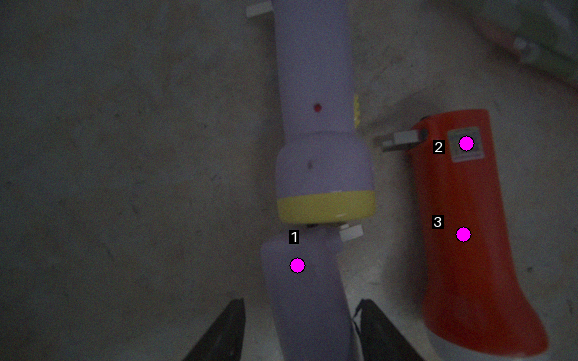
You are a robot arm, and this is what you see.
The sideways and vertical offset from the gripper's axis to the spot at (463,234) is 7.7 centimeters right and 3.0 centimeters up.
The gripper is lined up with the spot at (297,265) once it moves 0.1 centimeters right and 2.5 centimeters up.
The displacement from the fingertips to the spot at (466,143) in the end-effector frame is 8.1 centimeters right, 6.4 centimeters up and 3.2 centimeters forward.
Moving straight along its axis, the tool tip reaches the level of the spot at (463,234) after 1.2 centimeters.
